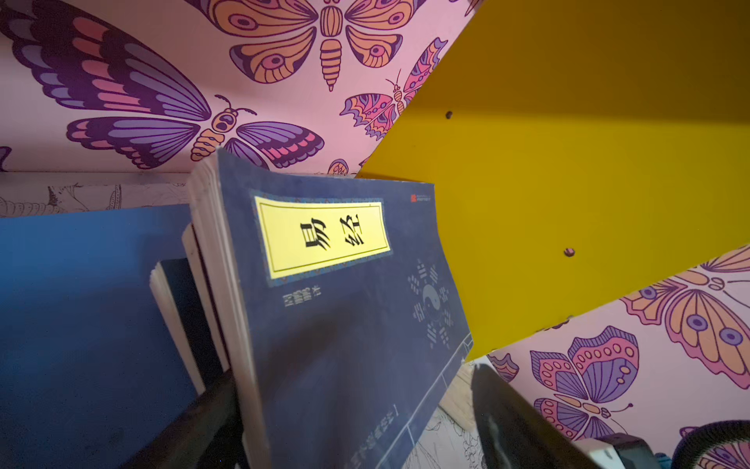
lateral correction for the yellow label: Left.
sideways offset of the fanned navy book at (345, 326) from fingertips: Left by 0.6 centimetres.
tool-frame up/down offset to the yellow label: Up by 2.9 centimetres.
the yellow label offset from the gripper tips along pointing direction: 4.9 centimetres.
